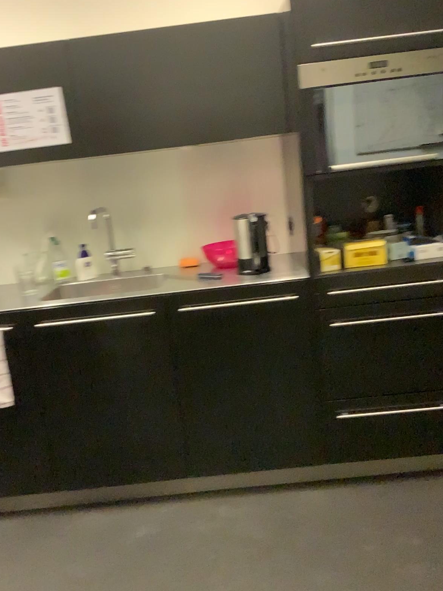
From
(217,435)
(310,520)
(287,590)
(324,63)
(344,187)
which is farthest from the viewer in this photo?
(344,187)

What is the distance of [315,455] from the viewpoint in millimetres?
2473

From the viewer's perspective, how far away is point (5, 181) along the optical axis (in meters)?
2.76

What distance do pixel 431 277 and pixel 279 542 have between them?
1.14 metres

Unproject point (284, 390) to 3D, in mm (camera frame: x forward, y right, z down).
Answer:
(2390, 252, 377)

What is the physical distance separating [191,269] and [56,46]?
1096mm

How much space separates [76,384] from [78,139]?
3.23 feet

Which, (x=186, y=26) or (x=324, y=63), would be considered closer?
(x=324, y=63)

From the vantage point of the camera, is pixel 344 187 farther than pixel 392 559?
Yes

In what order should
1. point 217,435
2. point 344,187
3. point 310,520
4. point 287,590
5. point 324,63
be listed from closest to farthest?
1. point 287,590
2. point 324,63
3. point 310,520
4. point 217,435
5. point 344,187

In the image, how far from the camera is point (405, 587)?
1.88 metres

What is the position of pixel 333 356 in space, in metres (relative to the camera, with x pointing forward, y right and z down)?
(2.36, 0.44, 0.24)

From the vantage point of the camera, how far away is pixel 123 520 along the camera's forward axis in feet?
7.89

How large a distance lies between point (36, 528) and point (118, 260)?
122 cm

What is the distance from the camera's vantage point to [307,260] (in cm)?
242

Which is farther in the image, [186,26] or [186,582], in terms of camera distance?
[186,26]

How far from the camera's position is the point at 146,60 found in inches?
92.4

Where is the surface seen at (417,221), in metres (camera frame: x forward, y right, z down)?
(2.45, 0.79, -0.30)

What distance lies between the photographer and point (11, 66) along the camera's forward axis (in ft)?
7.67

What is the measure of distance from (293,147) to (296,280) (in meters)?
0.55

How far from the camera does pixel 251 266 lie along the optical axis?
2.41 m

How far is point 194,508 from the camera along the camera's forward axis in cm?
244

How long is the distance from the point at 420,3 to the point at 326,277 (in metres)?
1.00
